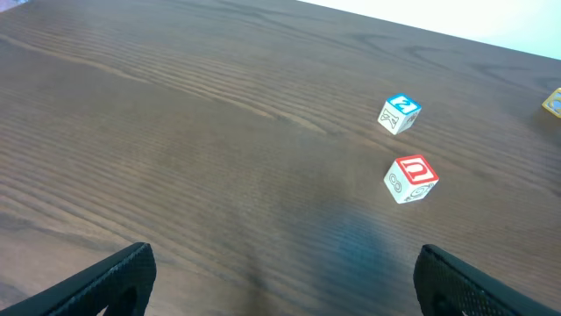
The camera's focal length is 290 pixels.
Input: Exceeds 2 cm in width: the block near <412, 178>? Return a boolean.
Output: true
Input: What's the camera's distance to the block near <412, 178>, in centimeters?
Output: 24.5 cm
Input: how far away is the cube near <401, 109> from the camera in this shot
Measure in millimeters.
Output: 307 mm
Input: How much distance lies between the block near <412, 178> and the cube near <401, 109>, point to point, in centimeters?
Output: 9.5 cm
